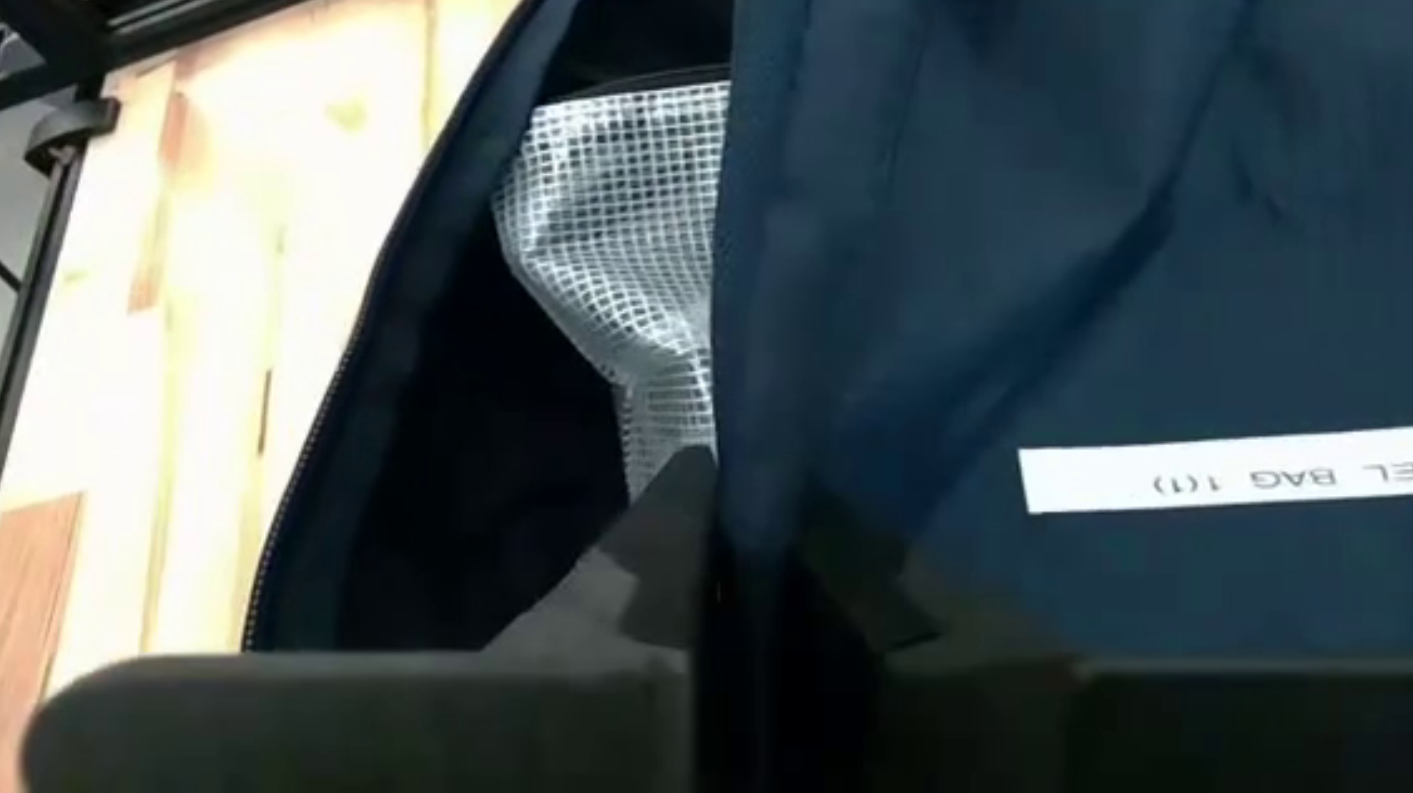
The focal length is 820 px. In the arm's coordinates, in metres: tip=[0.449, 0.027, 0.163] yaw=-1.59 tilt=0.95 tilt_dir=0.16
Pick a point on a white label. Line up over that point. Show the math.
White label: pixel (1381, 463)
Where the gripper would land: (732, 482)
Gap right in the image ≈ 0.112 m
Gap up in the image ≈ 0.019 m
Image right, in the arm's axes = (cos(yaw), sin(yaw)) = (cos(-1.59), sin(-1.59)) = (-0.019, -1.000)
Image up, in the arm's axes = (-sin(yaw), cos(yaw)) = (1.000, -0.019)
Move = gap right · image right + gap up · image up = 0.112 · (-0.019, -1.000) + 0.019 · (1.000, -0.019) = (0.017, -0.112) m
Goal = tip + move = (0.449, 0.027) + (0.017, -0.112) = (0.466, -0.085) m
Distance to move = √(0.017² + (-0.112)²) = 0.113 m
Lined up before the move (within 0.02 m)? 0.113 ≥ 0.02, so no
